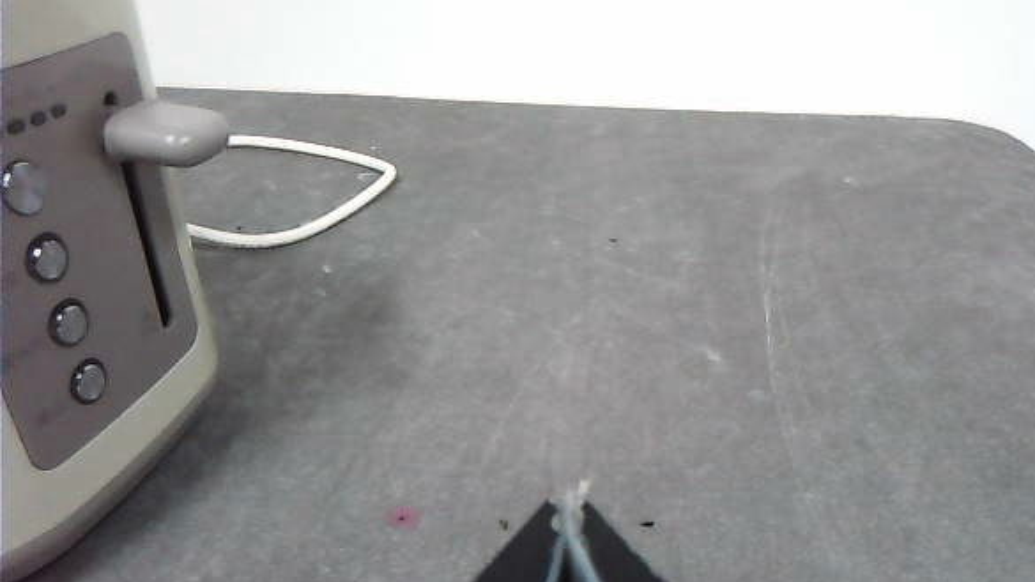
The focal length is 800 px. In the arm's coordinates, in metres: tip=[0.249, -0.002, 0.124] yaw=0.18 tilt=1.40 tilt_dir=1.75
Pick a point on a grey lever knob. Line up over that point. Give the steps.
Grey lever knob: at (154, 133)
Going straight down, the gripper lands: below the picture
Offset right in the picture: about -0.124 m
Offset up in the picture: about 0.130 m
Picture right, in the arm's axes = (cos(yaw), sin(yaw)) = (cos(0.18), sin(0.18)) = (0.984, 0.179)
Picture up, in the arm's axes = (-sin(yaw), cos(yaw)) = (-0.179, 0.984)
Move = offset right * picture right + offset up * picture up = -0.124 * (0.984, 0.179) + 0.130 * (-0.179, 0.984) = (-0.145, 0.106) m
New position = tip + move = (0.249, -0.002) + (-0.145, 0.106) = (0.104, 0.104) m
Length of the move = sqrt((-0.145)^2 + 0.106^2) = 0.180 m
Lined up before the move (within 0.02 m)? 0.180 >= 0.02, so no
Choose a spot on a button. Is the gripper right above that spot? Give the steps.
Button: at (25, 183)
Going straight down, the gripper lands: below the picture
Offset right in the picture: about -0.146 m
Offset up in the picture: about 0.102 m
Picture right, in the arm's axes = (cos(yaw), sin(yaw)) = (cos(0.18), sin(0.18)) = (0.984, 0.179)
Picture up, in the arm's axes = (-sin(yaw), cos(yaw)) = (-0.179, 0.984)
Move = offset right * picture right + offset up * picture up = -0.146 * (0.984, 0.179) + 0.102 * (-0.179, 0.984) = (-0.162, 0.074) m
New position = tip + move = (0.249, -0.002) + (-0.162, 0.074) = (0.087, 0.072) m
Length of the move = sqrt((-0.162)^2 + 0.074^2) = 0.178 m
Lined up (within 0.02 m)? 0.178 >= 0.02, so no
